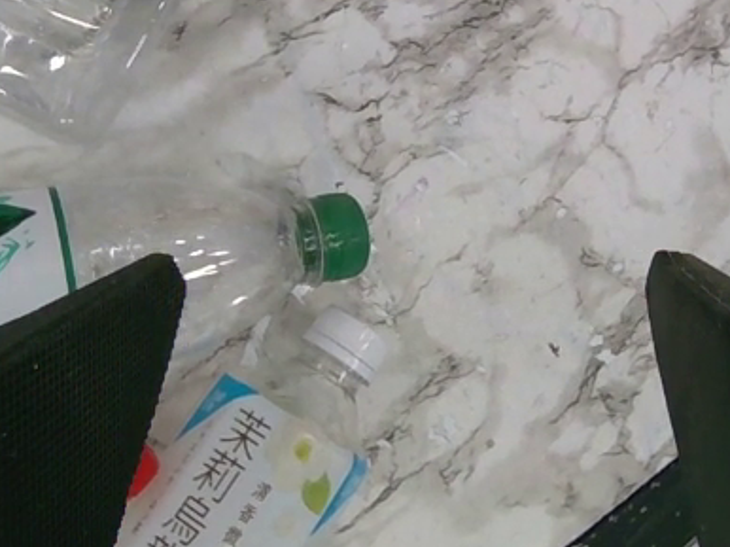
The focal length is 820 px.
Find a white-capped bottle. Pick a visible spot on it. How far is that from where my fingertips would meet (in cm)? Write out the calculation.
Where the fingertips would meet: at (411, 270), depth ≈ 14.9 cm
White-capped bottle: at (263, 464), depth ≈ 26.3 cm
Ahead = object depth − fingertip depth = 26.3 − 14.9 = 11.4 cm
Right of the fingertips ≈ -5.3 cm
Down from the fingertips ≈ 7.7 cm
Total distance = √(ahead² + right² + down²) = √(11.4² + (-5.3)² + 7.7²) = 14.7 cm
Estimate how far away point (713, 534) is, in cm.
11.6
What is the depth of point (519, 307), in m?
0.383
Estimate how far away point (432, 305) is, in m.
0.360
